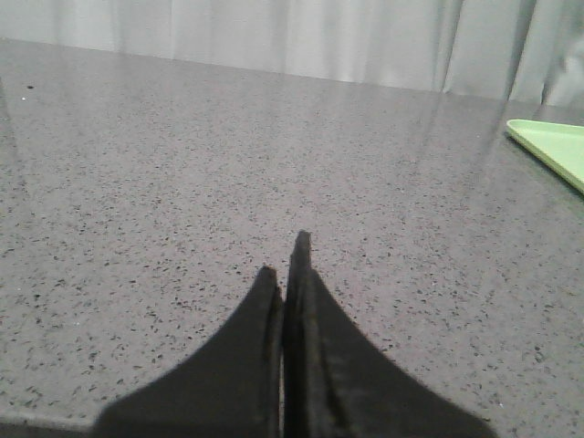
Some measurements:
distance from camera to pixel column 239, row 131	45.2cm
distance from camera to pixel column 552, row 57	70.7cm
distance from camera to pixel column 453, row 388	19.1cm
distance from camera to pixel column 387, row 411	6.1cm
distance from camera to pixel column 150, row 36	70.7cm
